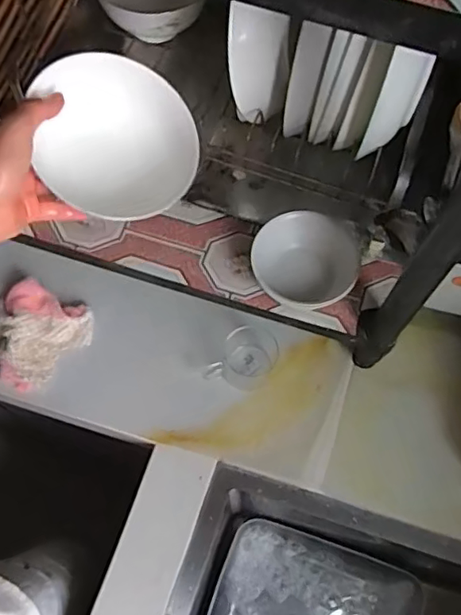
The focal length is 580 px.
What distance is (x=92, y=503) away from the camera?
1.254 m

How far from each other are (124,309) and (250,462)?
0.770 ft

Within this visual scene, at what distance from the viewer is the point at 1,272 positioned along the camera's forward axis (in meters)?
0.694

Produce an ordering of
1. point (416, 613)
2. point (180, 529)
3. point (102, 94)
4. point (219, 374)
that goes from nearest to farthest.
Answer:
point (102, 94) < point (180, 529) < point (219, 374) < point (416, 613)

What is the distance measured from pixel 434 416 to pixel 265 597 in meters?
0.334

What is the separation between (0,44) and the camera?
23.45 inches

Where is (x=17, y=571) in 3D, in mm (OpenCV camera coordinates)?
(-223, 278, 602)

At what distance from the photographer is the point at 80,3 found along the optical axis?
30.82 inches

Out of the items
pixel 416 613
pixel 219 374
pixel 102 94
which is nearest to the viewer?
pixel 102 94

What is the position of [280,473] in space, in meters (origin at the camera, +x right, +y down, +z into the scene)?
(0.054, 0.182, 0.625)

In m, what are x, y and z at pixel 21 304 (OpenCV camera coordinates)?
(-0.237, -0.002, 0.667)

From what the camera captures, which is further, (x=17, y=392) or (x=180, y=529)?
(x=17, y=392)

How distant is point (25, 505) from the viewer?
1265 millimetres

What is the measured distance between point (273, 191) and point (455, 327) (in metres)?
0.273

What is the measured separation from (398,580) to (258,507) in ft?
0.702

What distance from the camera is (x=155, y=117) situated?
0.511 metres

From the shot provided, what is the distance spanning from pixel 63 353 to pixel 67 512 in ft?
2.336

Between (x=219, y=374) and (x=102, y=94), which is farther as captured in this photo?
(x=219, y=374)

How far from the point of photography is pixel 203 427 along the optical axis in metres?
0.646

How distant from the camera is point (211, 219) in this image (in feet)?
2.175

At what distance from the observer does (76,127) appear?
50.1 centimetres

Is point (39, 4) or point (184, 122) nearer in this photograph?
point (184, 122)

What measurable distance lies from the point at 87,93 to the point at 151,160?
0.073m
